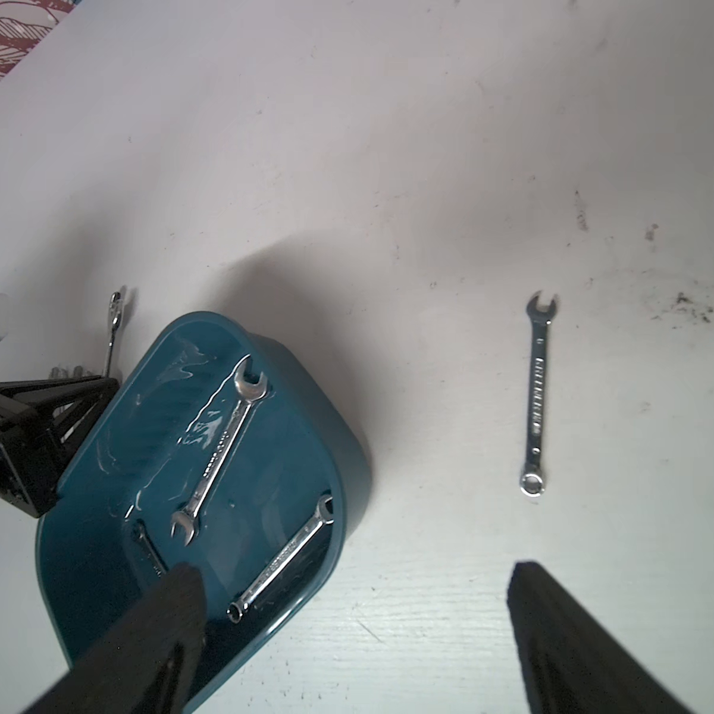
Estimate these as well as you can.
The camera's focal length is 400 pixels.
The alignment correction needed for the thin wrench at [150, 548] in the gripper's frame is 17cm left and 19cm down.
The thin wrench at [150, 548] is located 30cm from the end effector's fingertips.
